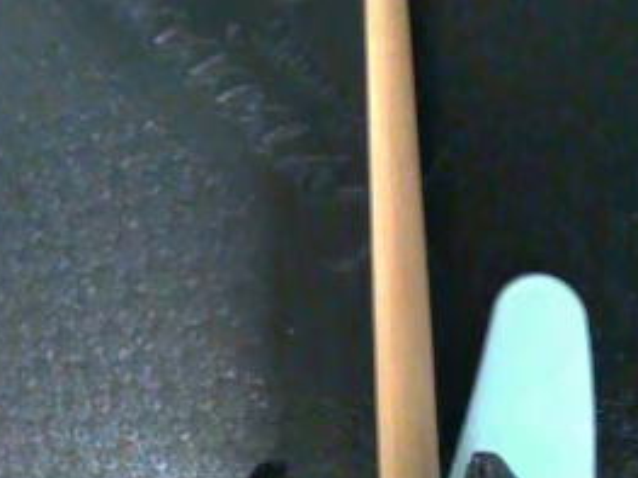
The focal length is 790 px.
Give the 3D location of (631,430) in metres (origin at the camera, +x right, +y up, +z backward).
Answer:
(0.039, -0.024, -0.095)

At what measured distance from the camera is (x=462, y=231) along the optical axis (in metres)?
0.102

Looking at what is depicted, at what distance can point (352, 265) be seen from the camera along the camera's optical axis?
0.355 ft

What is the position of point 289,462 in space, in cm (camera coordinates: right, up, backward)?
(-0.4, -3.2, -11.4)

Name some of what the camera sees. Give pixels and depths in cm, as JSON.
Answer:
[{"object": "white spoon", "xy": [530, 411], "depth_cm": 9.9}, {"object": "chopstick", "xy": [394, 214], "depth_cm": 10.0}]

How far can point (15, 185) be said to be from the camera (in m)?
0.129

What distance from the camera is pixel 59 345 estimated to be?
128 mm

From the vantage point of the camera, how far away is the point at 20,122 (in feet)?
0.417

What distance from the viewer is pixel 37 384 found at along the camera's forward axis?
131 millimetres

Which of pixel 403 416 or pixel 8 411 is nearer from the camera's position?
pixel 403 416

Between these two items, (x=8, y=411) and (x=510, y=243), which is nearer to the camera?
(x=510, y=243)

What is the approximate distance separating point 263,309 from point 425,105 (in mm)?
37

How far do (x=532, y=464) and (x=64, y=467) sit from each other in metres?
0.075

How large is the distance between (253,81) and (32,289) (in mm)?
50

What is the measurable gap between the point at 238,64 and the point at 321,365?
0.044m

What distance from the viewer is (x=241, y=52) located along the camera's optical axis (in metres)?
0.112

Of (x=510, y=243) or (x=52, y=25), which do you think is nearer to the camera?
(x=510, y=243)

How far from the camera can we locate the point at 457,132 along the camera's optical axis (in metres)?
0.101
